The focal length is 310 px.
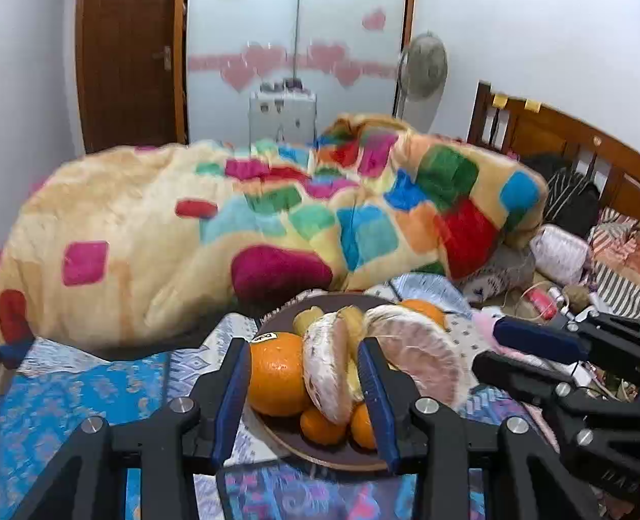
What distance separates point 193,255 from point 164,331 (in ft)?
0.44

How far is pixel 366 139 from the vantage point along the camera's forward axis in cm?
90.4

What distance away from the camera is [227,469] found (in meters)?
0.19

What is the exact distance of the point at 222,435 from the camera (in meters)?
0.07

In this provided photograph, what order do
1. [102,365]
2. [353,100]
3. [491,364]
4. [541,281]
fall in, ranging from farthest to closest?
[353,100], [541,281], [102,365], [491,364]

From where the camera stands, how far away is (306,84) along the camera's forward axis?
180.3 cm

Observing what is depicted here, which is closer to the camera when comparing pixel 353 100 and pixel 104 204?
pixel 104 204

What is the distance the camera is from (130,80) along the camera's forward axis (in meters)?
1.81

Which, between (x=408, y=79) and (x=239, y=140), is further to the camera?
(x=239, y=140)

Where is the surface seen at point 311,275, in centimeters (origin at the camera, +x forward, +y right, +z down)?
(46.1, -1.2, 2.3)

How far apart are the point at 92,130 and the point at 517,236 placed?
2.85 meters

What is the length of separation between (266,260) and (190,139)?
5.669 ft

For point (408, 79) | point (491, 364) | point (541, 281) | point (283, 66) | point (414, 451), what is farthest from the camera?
point (283, 66)

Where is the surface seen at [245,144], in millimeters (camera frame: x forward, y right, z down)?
(1902, -482, -753)

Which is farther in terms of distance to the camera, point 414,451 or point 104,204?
point 104,204

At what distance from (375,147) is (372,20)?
1.53m

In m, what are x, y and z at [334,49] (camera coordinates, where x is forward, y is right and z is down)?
(1.714, 0.114, -1.382)

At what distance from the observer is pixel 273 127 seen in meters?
1.56

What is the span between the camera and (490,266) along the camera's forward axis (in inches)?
25.27

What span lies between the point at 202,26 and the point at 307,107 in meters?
0.88

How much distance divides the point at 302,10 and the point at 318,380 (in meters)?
2.11

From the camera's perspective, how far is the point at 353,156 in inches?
38.54

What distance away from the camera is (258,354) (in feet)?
0.70
